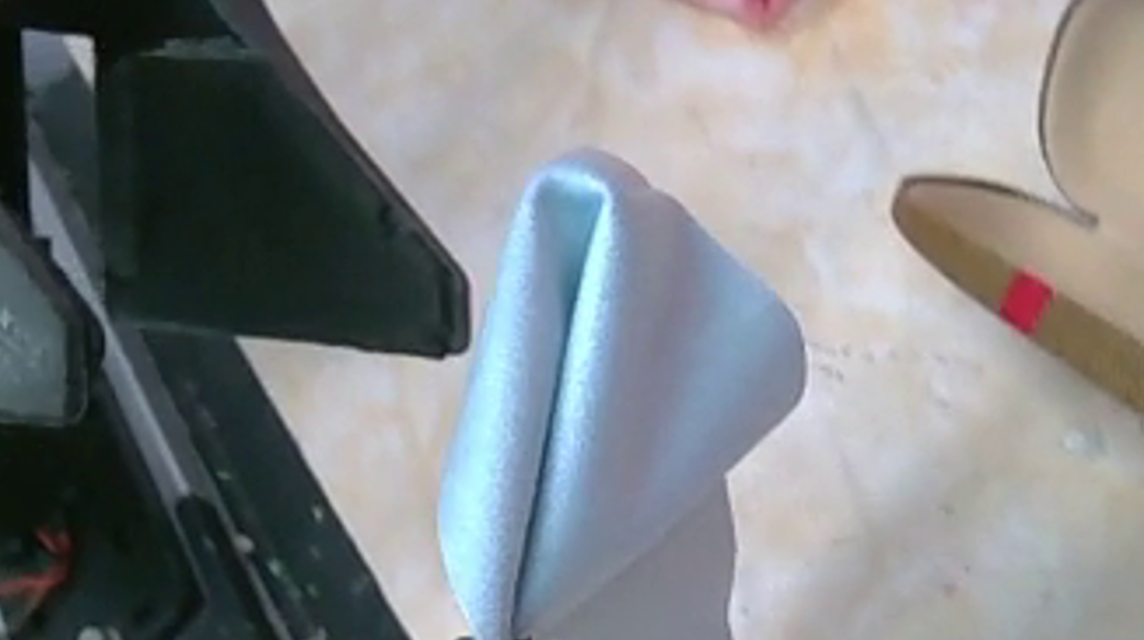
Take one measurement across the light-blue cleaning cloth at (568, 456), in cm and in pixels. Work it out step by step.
True span ≈ 3.2 cm
Edges: (457, 432), (727, 492)
Span in the image = √((727 - 457)² + (492 - 432)²) = 277 px
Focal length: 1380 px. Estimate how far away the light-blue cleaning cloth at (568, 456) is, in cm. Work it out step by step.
Distance from the camera = focal length · true span / span in the image = 1380 · 3.2 / 277 = 15.9 cm
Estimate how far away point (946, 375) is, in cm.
33.9
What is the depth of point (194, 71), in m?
0.223
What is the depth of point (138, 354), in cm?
51.5
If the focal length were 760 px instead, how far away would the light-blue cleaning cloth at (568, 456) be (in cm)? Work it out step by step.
Distance from the camera = focal length · true span / span in the image = 760 · 3.2 / 277 = 8.8 cm
